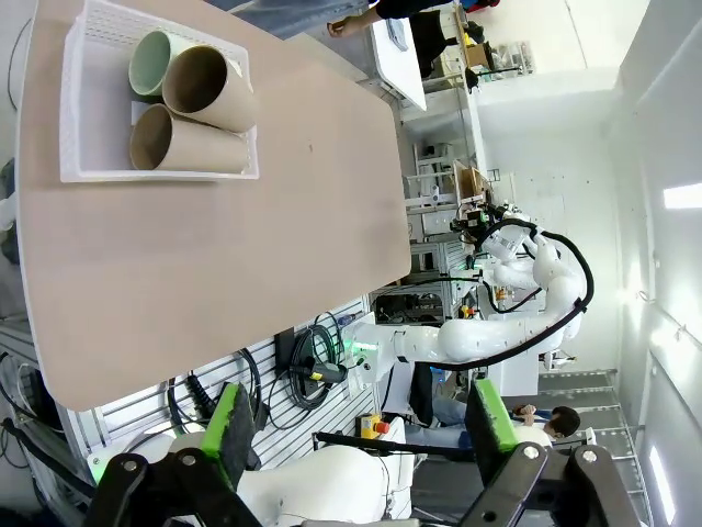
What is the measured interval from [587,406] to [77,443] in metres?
5.459

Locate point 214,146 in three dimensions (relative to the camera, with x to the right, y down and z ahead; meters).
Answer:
(-0.174, -0.157, 0.473)

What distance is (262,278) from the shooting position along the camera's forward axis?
66.8 centimetres

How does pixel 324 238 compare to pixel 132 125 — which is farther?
pixel 324 238

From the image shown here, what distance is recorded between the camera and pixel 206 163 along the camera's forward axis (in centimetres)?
47.0

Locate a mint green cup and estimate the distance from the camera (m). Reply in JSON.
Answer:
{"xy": [151, 59], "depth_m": 0.427}

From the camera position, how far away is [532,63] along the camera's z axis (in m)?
4.642

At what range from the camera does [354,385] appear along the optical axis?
120.9 centimetres

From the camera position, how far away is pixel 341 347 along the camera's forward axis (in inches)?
45.84

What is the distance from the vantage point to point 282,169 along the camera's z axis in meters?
0.734

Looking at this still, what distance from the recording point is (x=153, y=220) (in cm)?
47.7

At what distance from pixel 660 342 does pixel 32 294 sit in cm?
428.6

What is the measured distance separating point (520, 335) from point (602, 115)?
4510mm

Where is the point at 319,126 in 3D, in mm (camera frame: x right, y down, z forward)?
(-70, -326, 868)

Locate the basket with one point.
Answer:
(82, 132)

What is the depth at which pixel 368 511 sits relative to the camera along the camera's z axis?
0.423 m

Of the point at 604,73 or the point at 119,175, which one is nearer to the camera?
the point at 119,175

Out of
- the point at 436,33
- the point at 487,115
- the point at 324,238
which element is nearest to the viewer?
the point at 324,238

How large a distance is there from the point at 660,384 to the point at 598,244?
92.35 inches
